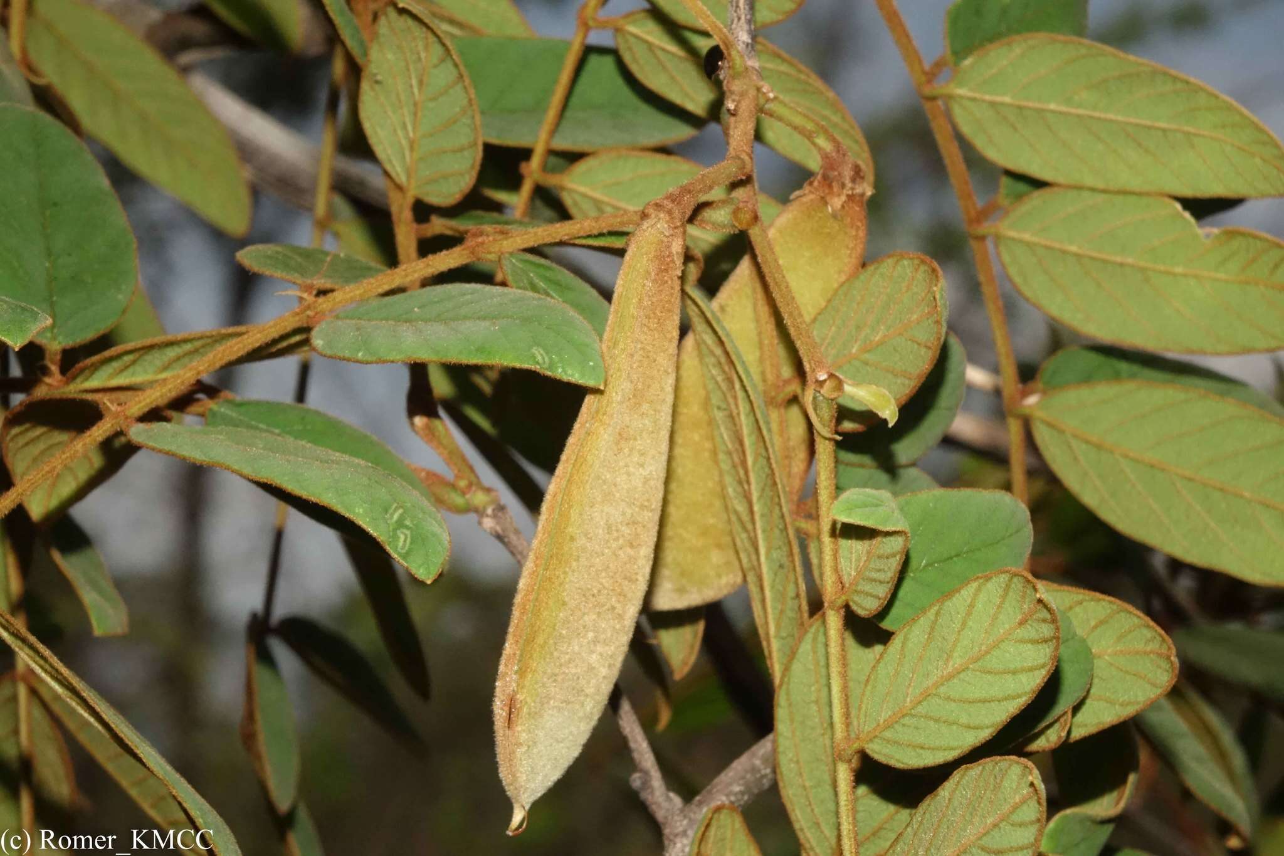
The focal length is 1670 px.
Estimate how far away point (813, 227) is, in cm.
27.2
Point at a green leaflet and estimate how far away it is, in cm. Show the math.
Pixel: (753, 486)
Edges: (699, 294), (780, 675)
Span in the image = sqrt((780 - 699)**2 + (675 - 294)**2) = 390 px
Physical span ~ 5.8 cm
Distance = focal length * physical span / span in the image = 1670 * 5.8 / 390 = 24.8 cm
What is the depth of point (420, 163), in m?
0.283
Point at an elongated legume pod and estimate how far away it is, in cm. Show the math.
Pixel: (592, 532)
Edges: (515, 829), (674, 213)
Span in the image = sqrt((674 - 515)**2 + (829 - 213)**2) = 636 px
Physical span ~ 8.6 cm
Distance = focal length * physical span / span in the image = 1670 * 8.6 / 636 = 22.6 cm
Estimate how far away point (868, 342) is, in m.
0.259
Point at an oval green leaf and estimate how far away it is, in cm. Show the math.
Pixel: (317, 473)
Edges: (135, 426), (448, 534)
Span in the image = sqrt((448 - 135)**2 + (534 - 426)**2) = 331 px
Physical span ~ 4.6 cm
Distance = focal length * physical span / span in the image = 1670 * 4.6 / 331 = 23.2 cm
